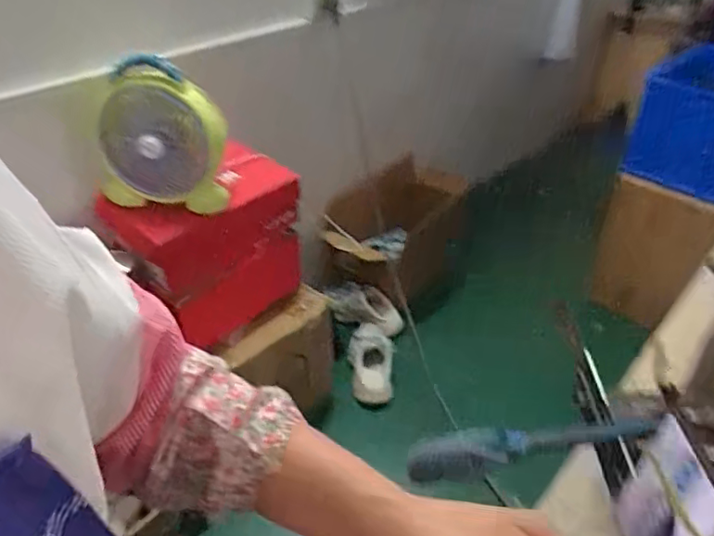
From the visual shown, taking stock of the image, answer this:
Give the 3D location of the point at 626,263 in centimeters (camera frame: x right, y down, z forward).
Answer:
(64.4, -1.0, 136.8)

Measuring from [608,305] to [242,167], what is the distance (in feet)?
3.124

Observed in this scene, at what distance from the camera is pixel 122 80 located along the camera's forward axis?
0.955 meters

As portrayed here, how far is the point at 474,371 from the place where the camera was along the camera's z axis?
1599mm

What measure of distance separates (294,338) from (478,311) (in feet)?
1.851

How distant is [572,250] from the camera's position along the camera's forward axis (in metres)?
1.431

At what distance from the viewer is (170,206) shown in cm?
103.3

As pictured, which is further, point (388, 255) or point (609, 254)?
point (388, 255)

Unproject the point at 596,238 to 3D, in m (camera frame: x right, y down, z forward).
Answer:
(0.580, -0.071, 1.385)

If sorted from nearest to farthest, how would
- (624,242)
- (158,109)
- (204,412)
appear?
(204,412) → (158,109) → (624,242)

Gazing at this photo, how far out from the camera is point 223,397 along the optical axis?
353 millimetres

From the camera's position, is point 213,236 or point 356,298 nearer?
point 213,236

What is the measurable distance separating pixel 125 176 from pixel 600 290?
1126 millimetres

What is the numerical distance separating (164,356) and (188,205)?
0.749m

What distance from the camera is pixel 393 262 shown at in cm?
156.2

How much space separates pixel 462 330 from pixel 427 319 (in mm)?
98

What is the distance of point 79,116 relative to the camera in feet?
3.228

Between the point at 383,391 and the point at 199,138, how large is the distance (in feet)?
2.342

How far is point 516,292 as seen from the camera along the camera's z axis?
149.2 centimetres

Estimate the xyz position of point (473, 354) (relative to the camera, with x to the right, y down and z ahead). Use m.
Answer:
(0.320, 0.238, 1.572)

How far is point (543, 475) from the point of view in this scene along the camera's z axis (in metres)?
0.380

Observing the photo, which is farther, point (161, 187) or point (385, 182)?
point (385, 182)

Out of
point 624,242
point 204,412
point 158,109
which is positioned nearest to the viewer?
point 204,412
